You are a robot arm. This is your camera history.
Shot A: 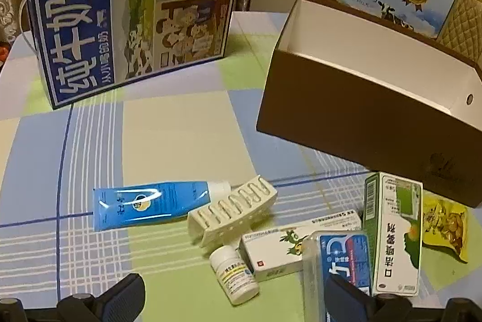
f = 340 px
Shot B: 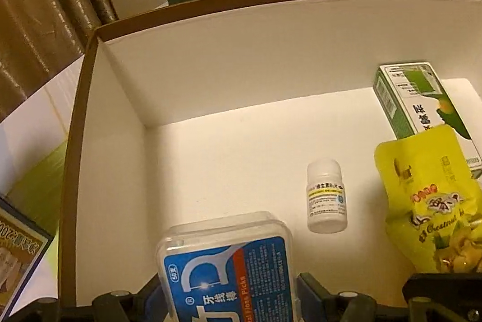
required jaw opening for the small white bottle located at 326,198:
27 millimeters
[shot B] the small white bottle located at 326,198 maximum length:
54 millimeters
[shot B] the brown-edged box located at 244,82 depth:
266 millimeters
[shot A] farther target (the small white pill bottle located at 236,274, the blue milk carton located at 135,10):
The blue milk carton
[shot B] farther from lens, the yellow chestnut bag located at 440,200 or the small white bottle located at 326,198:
The small white bottle
